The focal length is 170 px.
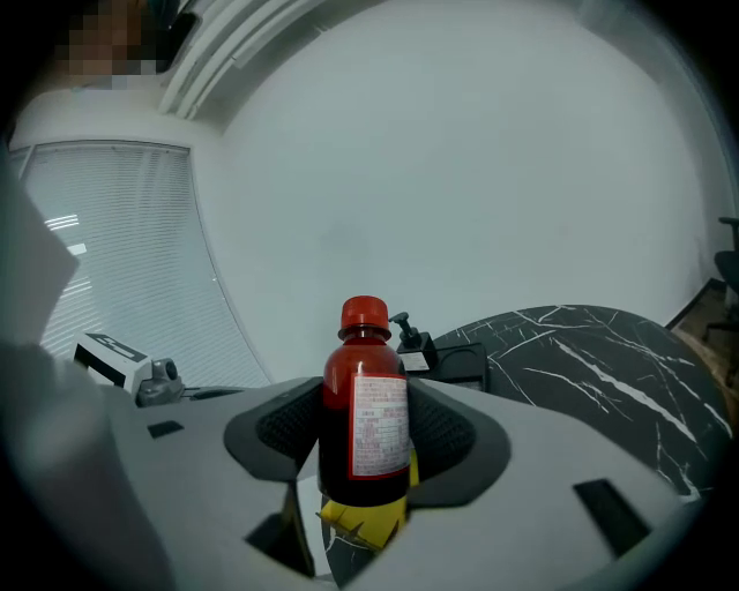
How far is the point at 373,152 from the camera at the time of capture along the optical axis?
0.622 metres

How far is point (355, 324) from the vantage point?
0.108 metres

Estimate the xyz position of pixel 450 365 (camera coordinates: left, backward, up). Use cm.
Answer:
(-17.6, -34.4, -15.6)

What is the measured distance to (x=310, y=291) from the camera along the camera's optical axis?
0.834 meters

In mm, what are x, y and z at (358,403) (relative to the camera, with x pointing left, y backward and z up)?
(6, -83, -58)

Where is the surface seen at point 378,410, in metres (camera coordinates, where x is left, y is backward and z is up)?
(-0.004, -0.084, -0.063)

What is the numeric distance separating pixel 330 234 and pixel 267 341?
2.357 feet

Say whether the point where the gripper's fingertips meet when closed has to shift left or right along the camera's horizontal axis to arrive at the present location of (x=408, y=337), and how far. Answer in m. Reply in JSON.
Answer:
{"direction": "right", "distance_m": 0.092}

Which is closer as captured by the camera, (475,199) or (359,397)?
(359,397)

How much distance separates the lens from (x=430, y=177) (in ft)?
1.897

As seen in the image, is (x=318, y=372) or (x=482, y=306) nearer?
(x=482, y=306)

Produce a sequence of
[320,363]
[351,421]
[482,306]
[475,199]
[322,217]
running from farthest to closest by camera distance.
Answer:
[320,363] → [322,217] → [482,306] → [475,199] → [351,421]

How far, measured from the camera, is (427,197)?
0.603m

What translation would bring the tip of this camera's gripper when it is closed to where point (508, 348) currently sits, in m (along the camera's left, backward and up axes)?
(-0.380, -0.279, -0.093)

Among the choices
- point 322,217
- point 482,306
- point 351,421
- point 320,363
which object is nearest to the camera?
point 351,421

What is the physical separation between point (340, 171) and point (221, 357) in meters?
1.063

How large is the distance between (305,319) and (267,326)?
29.7 cm

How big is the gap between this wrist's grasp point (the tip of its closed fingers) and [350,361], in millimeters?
18

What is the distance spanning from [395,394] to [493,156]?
0.820 m

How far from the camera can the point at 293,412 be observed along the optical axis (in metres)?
0.072

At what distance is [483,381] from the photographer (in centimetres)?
26.6

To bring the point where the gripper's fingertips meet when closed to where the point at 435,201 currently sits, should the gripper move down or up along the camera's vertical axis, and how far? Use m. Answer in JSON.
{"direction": "up", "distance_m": 0.406}

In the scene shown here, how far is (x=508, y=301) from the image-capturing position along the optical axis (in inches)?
22.73

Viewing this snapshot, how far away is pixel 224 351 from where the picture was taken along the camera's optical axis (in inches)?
28.02

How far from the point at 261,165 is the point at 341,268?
82.9 centimetres

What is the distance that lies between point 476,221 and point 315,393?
2.339 ft
